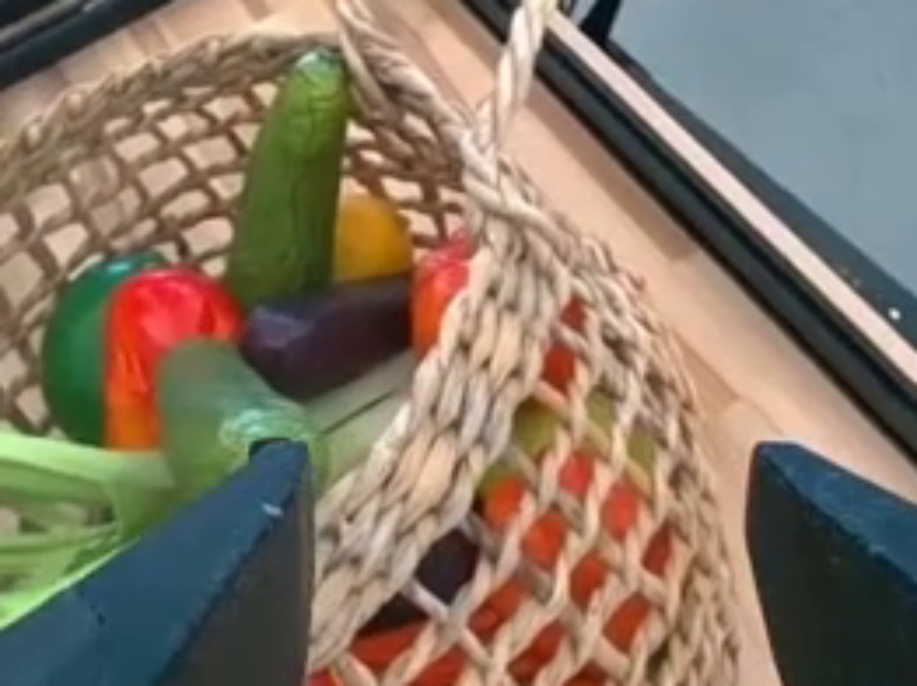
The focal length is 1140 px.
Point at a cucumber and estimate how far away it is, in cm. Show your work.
Location: (288, 201)
Opposite edges: (248, 174), (338, 185)
Apparent size = √((338 − 248)² + (185 − 174)²) = 91 px
Real size ≈ 3.4 cm
Distance from the camera = focal length × real size / apparent size = 1140 × 3.4 / 91 = 42.6 cm
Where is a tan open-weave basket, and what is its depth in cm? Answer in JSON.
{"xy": [110, 180], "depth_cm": 47.9}
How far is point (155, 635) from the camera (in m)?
0.067
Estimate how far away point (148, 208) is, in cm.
49.2
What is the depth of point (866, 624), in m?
0.083
